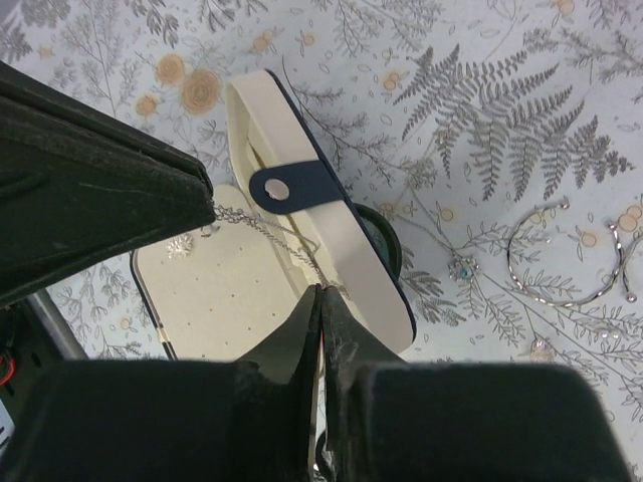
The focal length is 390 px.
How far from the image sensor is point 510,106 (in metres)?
0.266

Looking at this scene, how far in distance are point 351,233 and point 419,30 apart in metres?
0.205

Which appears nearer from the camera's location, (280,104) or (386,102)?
(280,104)

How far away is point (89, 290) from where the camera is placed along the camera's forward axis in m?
0.350

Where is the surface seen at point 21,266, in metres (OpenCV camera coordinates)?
(-0.071, 0.005, 0.091)

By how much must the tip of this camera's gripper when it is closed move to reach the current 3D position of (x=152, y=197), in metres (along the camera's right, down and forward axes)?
(-0.040, -0.030, -0.057)

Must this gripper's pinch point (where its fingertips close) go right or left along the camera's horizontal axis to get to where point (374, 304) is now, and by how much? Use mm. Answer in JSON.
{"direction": "right", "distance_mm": 21}

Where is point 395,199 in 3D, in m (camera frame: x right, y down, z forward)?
(0.050, -0.033, 0.282)

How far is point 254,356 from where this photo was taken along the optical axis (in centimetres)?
8.1

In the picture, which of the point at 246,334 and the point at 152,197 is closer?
the point at 152,197

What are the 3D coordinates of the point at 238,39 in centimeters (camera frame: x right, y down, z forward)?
(-7.3, -17.4, 33.0)

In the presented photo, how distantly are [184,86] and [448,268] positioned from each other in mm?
268

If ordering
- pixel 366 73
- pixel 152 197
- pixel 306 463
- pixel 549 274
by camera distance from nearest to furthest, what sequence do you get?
pixel 306 463, pixel 152 197, pixel 549 274, pixel 366 73

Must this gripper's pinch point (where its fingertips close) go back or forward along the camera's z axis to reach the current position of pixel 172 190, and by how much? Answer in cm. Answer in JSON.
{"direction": "back", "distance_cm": 5.7}

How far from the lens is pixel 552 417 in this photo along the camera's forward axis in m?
0.031

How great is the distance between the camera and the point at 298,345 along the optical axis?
89 mm

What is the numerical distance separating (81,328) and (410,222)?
0.301 metres

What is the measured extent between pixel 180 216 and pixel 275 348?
4.1cm

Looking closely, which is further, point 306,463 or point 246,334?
point 246,334

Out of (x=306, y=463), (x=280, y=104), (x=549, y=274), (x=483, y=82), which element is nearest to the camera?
(x=306, y=463)

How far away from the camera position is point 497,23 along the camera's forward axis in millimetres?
273

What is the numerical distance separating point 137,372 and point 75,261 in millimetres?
76

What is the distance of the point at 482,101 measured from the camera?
0.271m

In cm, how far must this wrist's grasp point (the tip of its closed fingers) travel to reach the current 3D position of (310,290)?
1.2

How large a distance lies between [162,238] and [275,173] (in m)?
0.068

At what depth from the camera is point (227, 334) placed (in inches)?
10.70

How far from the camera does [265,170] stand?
157 mm
